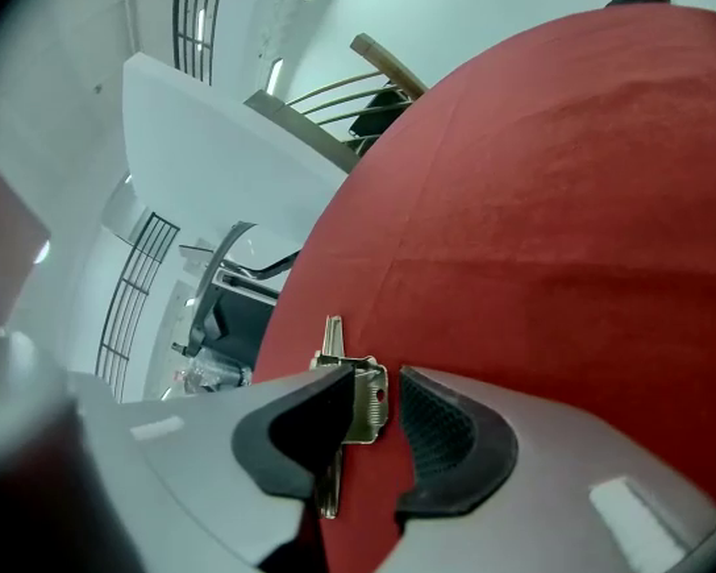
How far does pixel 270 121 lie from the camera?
0.67m

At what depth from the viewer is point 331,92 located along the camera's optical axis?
5.931ft

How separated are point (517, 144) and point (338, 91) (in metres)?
2.83

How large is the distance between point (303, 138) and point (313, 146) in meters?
0.06

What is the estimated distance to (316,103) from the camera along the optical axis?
6.393 ft

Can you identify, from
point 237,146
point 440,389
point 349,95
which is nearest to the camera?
point 440,389

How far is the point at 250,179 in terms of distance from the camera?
36.02 inches

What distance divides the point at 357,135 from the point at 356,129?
0.239 feet

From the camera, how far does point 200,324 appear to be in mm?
794

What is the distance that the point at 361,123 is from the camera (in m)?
1.94

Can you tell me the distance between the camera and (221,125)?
64.0cm

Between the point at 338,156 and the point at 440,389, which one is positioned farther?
the point at 338,156

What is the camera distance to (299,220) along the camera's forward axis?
43.16 inches

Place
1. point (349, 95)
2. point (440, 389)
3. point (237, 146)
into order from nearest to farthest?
point (440, 389) → point (237, 146) → point (349, 95)

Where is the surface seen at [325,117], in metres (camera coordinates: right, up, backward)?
(-0.468, 2.152, -2.063)

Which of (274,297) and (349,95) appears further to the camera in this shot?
(349,95)

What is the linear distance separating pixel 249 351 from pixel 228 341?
107 millimetres

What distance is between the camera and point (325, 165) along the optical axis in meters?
0.80

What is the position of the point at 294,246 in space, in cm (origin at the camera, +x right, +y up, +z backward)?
(-33.5, 20.2, -101.2)

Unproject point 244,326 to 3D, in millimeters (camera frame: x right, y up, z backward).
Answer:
(-515, -183, -848)

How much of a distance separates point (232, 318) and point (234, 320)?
0.054 ft

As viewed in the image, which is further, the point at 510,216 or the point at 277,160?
the point at 277,160

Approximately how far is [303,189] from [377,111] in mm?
1731
